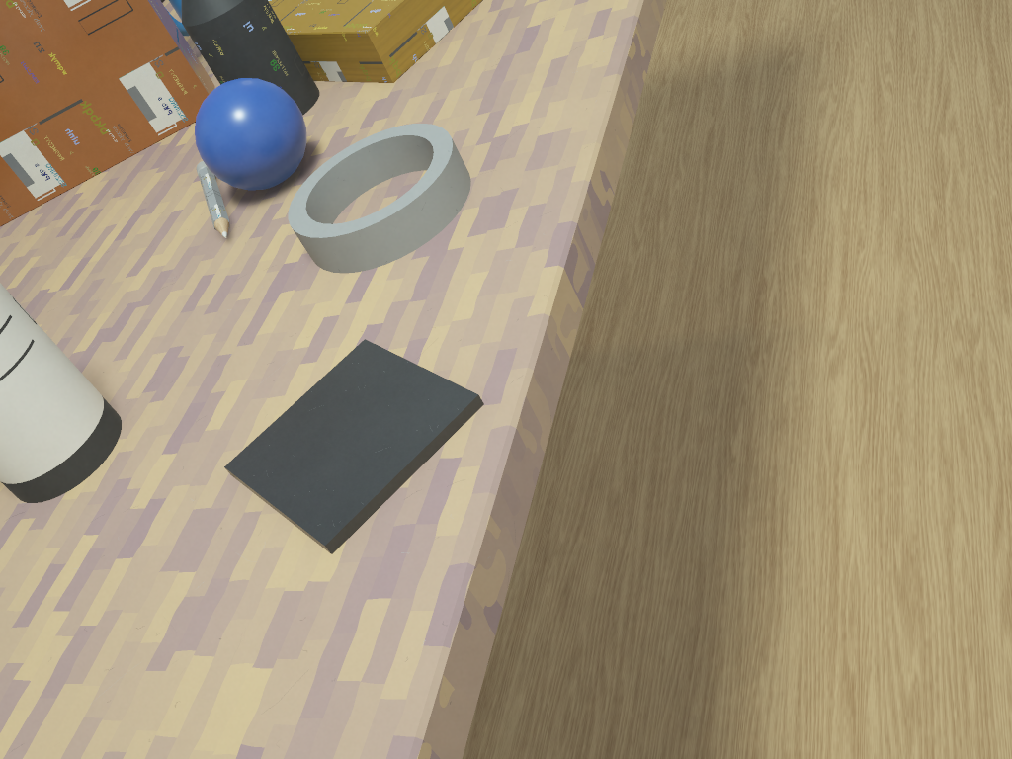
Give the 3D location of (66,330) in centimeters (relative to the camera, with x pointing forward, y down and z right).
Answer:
(64.7, -2.9, -26.3)

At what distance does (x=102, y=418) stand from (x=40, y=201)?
1.169 ft

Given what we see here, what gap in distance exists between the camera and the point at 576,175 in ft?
1.783

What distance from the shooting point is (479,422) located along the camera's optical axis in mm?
438

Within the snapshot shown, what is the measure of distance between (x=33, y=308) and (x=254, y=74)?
0.681 feet

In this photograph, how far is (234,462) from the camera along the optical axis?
475 millimetres

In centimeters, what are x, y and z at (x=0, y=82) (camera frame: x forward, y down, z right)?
(75.9, -20.8, -35.5)

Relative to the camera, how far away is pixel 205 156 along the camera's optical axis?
2.113 feet

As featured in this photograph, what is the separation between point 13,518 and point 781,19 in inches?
88.77

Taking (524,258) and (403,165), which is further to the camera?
(403,165)

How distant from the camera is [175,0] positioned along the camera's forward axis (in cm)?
90.0

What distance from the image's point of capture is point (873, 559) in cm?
136.0

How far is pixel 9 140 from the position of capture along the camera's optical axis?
0.783 m

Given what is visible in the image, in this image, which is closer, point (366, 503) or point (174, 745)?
point (174, 745)

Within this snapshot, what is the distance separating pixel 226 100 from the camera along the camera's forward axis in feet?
2.069

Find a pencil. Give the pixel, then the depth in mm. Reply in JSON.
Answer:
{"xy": [213, 200], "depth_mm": 673}

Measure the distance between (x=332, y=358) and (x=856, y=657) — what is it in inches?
38.21

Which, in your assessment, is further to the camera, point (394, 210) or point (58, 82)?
point (58, 82)
